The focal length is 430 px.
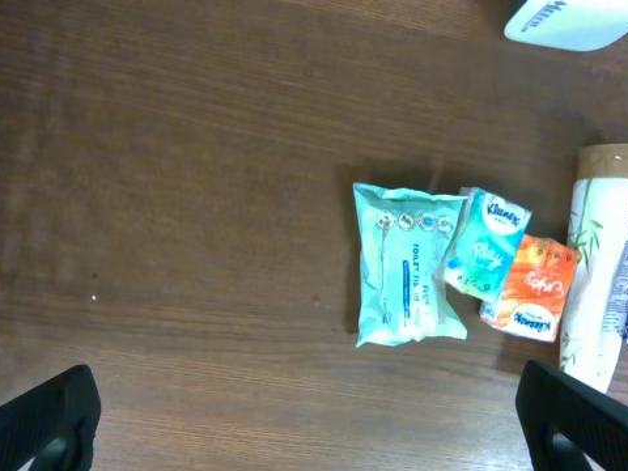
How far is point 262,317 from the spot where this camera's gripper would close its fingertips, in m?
0.237

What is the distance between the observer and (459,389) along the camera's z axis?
0.348m

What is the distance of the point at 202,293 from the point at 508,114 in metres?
0.283

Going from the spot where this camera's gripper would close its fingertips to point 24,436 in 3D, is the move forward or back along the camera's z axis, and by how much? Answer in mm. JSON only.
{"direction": "back", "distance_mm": 24}

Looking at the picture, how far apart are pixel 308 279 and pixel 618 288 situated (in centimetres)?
23.1

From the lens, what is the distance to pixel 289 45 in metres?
0.324

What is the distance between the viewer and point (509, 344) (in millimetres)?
352

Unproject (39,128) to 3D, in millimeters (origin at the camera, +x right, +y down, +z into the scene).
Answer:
(-199, -78, 305)

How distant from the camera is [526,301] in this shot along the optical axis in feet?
1.071

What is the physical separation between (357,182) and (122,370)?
0.229 meters

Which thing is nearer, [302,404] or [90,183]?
[90,183]

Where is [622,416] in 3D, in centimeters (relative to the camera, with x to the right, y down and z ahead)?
(4.9, 2.9, 6.7)

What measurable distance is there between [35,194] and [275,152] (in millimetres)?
177

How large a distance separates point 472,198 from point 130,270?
0.260m

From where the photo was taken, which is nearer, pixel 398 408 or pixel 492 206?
pixel 492 206

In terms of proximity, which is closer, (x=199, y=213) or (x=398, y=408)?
(x=199, y=213)

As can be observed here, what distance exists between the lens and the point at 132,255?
31.5cm

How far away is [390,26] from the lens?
0.332 m

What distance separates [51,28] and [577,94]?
1.357 ft

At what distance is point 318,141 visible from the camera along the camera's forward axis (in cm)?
32.9

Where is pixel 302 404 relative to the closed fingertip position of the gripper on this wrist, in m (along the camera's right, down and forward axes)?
(-0.007, 0.099, 0.238)

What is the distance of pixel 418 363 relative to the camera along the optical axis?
0.343 m

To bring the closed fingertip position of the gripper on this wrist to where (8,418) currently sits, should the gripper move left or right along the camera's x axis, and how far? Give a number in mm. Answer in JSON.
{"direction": "left", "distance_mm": 49}

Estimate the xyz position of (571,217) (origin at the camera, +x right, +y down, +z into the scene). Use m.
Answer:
(0.205, -0.014, 0.337)

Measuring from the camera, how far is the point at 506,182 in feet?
1.138
